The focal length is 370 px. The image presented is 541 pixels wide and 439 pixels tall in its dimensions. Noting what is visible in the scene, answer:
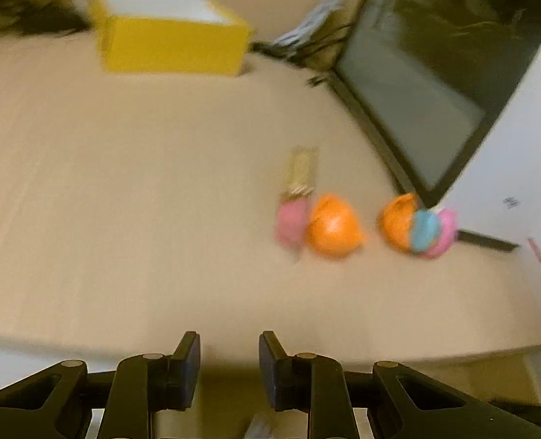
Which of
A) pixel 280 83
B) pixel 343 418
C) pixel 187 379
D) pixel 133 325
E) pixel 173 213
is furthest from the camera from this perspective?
pixel 280 83

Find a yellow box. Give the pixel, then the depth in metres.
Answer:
[167,38], 0.400 metres

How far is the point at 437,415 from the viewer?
6.6 centimetres

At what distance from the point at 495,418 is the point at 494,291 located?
368 millimetres

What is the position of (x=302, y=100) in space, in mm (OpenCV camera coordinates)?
(49, -173, 519)

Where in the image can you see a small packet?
(301, 172)

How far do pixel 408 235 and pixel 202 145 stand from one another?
0.212 m

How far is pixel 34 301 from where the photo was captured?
18.5cm

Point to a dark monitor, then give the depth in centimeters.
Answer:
(425, 57), 35.2 centimeters

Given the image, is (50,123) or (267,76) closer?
(50,123)

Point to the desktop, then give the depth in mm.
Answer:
(30,196), 236 mm

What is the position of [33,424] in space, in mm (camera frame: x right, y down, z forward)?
(-47, 41, 55)

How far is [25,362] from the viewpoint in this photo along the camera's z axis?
0.159 m

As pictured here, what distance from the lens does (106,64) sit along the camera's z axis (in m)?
0.395

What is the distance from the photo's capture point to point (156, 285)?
225 mm

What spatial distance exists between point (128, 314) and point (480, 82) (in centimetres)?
34.2

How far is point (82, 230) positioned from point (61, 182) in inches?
2.16

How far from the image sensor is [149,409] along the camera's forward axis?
0.070 meters

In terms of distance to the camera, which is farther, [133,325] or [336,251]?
[336,251]

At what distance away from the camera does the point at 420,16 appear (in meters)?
0.357

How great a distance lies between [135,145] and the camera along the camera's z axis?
1.041ft
